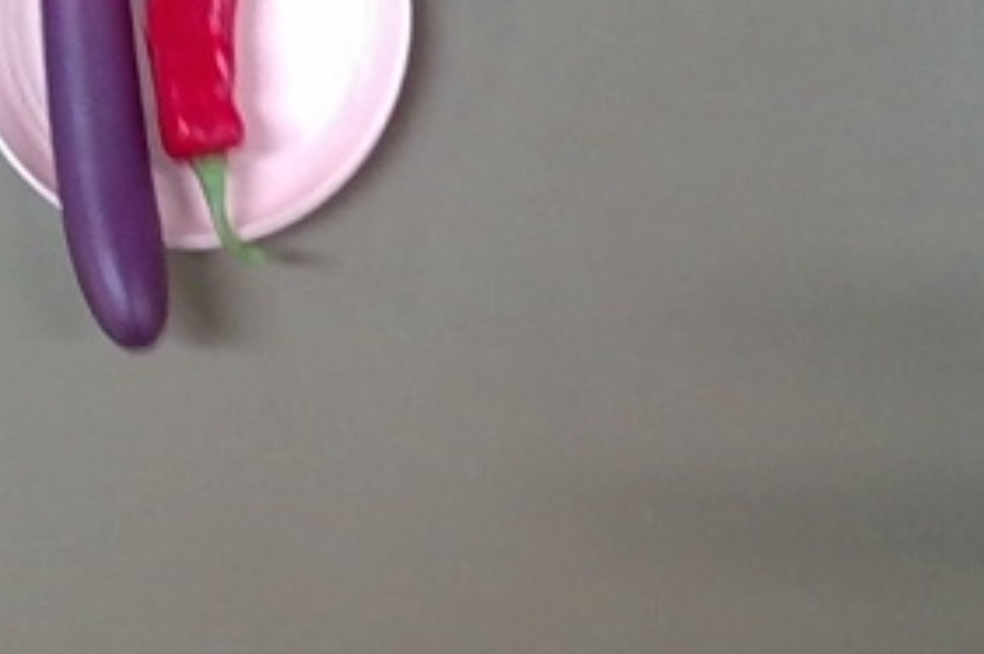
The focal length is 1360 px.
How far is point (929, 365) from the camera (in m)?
0.60
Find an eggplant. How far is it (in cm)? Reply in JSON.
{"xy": [99, 127], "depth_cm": 54.5}
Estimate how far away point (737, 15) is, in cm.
58.3
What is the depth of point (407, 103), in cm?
60.0
